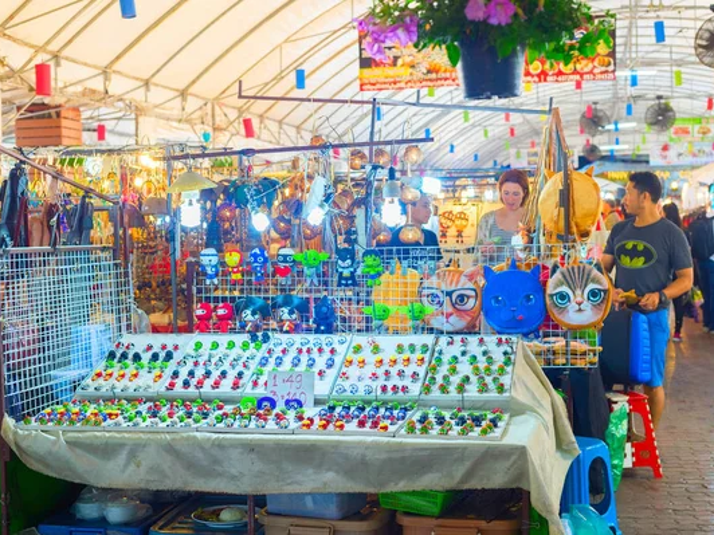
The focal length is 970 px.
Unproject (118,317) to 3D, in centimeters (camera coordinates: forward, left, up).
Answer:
(473, 116, -24)

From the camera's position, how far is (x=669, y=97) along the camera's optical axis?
27.4 metres

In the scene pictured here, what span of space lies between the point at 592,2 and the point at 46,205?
14.2 meters

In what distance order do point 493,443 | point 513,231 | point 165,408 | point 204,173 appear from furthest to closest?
point 204,173, point 513,231, point 165,408, point 493,443

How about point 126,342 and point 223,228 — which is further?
point 223,228

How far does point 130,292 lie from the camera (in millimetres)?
4747

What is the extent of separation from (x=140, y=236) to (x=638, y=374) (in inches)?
167

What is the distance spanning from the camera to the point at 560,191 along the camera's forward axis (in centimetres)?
431

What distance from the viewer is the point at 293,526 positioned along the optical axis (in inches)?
141

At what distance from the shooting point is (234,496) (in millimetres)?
4139

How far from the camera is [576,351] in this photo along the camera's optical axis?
4.20 m

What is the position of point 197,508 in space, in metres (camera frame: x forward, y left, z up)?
(3.99, 0.66, -1.00)

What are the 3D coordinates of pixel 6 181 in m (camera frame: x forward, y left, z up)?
(4.10, 1.48, 0.36)

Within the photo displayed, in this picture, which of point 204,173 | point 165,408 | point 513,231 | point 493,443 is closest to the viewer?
point 493,443

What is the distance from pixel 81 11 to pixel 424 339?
7.31 m

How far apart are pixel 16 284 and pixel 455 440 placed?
1.93 metres

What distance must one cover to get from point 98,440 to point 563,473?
1716 millimetres

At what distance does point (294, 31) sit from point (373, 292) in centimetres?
973

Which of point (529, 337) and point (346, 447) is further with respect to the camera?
point (529, 337)

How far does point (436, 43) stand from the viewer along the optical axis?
11.2ft

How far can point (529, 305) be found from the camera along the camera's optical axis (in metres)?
4.00

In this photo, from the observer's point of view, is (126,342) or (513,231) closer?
(126,342)

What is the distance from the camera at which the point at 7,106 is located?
12433 mm
